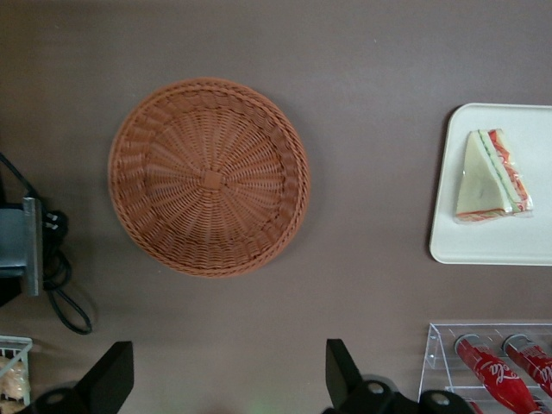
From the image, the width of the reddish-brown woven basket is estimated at 0.29 m.
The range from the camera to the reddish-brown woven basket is 0.53 m.
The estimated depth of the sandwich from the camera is 0.49 m.
